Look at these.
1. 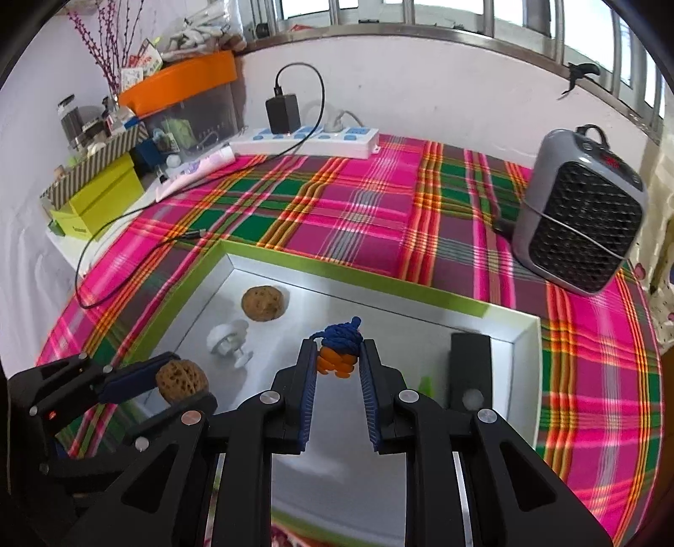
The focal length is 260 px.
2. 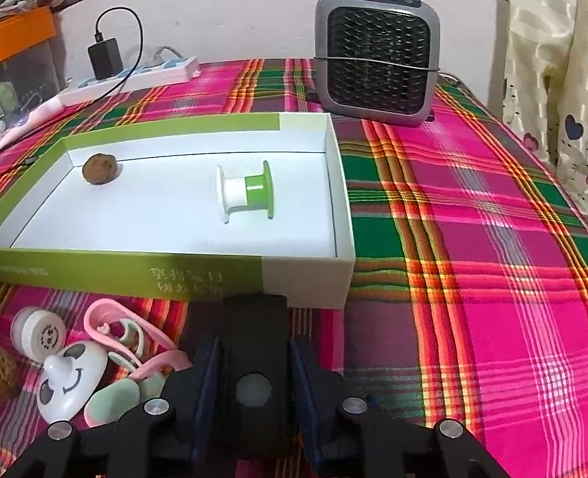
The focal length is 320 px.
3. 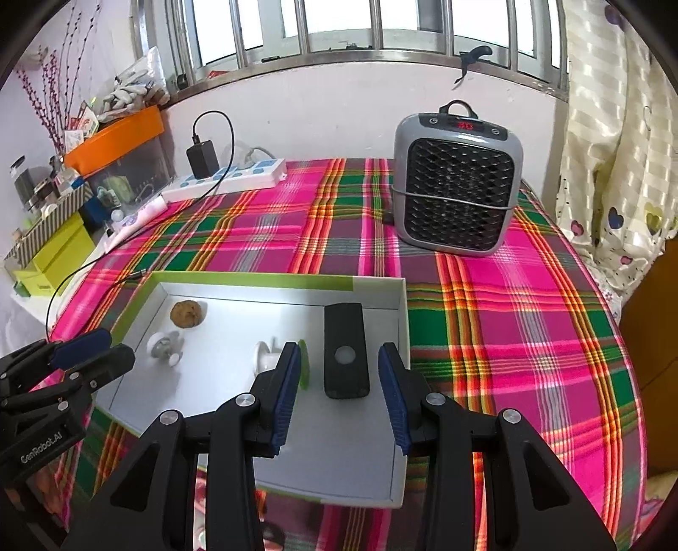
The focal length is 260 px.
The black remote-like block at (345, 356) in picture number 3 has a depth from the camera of 15.4cm.
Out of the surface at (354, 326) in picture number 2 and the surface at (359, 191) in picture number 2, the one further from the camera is the surface at (359, 191) in picture number 2.
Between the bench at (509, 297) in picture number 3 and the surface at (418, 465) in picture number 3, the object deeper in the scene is the bench at (509, 297) in picture number 3.
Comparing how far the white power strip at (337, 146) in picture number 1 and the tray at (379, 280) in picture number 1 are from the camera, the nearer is the tray.
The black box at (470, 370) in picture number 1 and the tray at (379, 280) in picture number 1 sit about 7.7cm from each other.
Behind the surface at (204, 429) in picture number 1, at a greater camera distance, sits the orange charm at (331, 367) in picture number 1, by 5.4cm.
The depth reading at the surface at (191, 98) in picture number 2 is 35.6cm.
